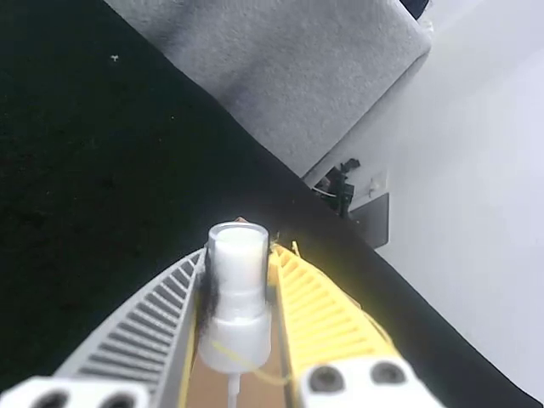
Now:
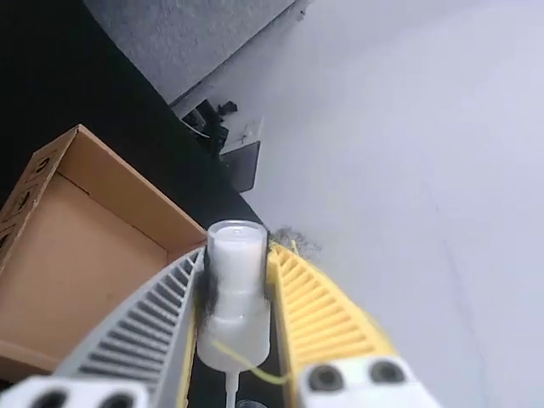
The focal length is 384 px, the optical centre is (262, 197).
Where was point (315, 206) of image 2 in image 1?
[464, 258]
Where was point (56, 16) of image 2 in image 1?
[211, 128]
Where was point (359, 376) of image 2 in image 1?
on the gripper
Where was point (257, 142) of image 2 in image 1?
[386, 194]
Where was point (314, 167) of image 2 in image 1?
[456, 215]
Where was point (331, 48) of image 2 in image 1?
[453, 87]
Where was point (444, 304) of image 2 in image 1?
out of view
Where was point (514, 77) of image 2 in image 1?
out of view
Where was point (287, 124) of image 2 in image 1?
[417, 172]
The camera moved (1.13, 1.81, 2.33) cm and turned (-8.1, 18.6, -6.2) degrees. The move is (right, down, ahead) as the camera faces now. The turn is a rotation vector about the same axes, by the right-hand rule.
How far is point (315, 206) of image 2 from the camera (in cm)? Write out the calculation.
In image 1: (464, 258)
Lens distortion: small
Corrected for the turn = (464, 258) rotated by (8.1, -18.6, 6.2) degrees = (318, 212)
Parallax in y = 212 − 206 = 6 px, too small to triangulate
Estimated depth ≈ 117.0 cm
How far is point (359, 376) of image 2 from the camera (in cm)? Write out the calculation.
In image 1: it moves with the camera, so can't triangulate
Estimated depth ≈ 7.5 cm
